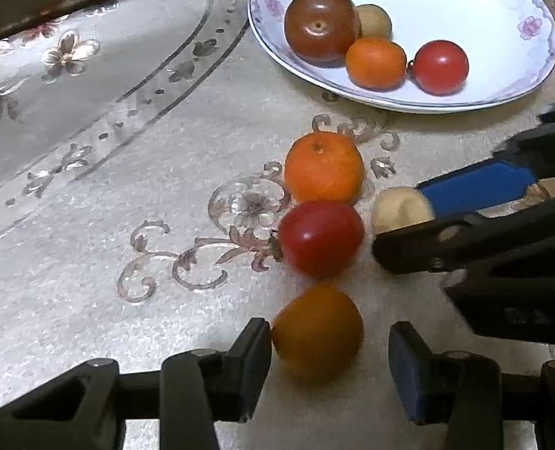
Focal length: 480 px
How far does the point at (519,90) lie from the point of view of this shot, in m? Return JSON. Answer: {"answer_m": 0.203}
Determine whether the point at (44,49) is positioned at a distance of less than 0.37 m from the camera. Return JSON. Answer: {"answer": true}
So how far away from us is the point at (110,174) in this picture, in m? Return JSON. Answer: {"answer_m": 0.229}
